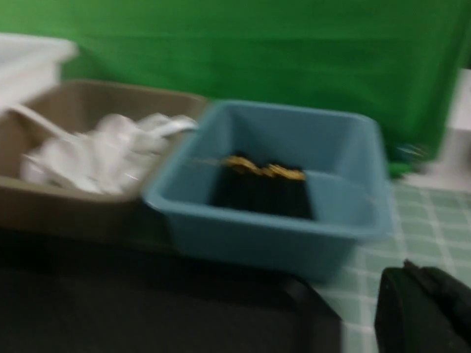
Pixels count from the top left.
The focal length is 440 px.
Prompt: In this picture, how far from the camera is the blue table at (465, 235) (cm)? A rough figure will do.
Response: 53 centimeters

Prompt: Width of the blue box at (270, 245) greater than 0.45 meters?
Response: no

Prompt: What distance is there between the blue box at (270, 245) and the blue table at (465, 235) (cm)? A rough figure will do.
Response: 27 centimeters

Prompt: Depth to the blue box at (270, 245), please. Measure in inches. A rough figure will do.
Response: 16 inches

